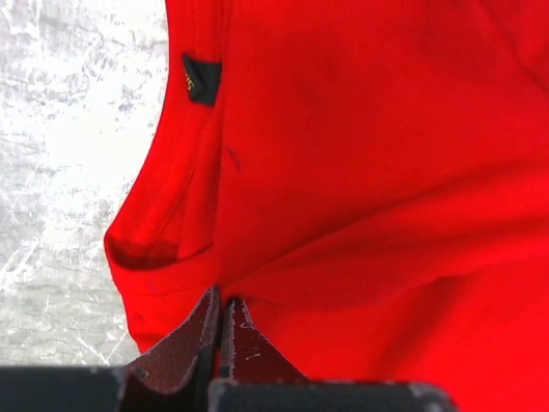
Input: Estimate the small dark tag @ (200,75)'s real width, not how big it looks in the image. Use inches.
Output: 0.5 in.
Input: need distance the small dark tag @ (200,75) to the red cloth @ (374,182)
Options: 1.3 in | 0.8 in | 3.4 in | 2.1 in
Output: 3.4 in
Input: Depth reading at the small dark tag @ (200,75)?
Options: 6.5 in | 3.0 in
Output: 6.5 in
